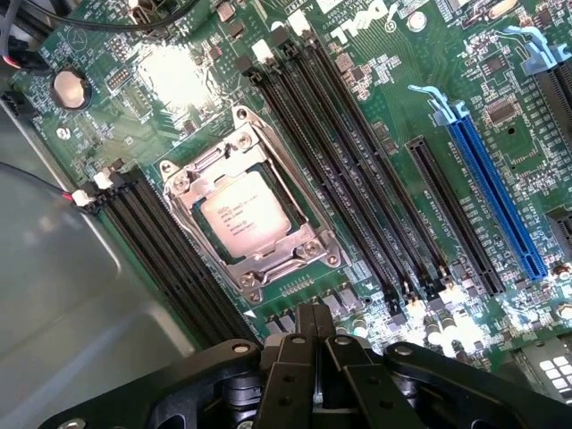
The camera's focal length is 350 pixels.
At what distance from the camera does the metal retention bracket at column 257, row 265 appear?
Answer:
207 mm
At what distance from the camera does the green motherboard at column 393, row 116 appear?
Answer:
173 mm
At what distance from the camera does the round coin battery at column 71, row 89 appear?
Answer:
200 mm
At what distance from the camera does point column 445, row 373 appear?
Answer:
91 mm
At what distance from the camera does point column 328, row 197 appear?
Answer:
187 mm
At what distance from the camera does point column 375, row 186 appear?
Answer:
180 mm
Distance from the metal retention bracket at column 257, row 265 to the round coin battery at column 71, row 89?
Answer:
148 mm
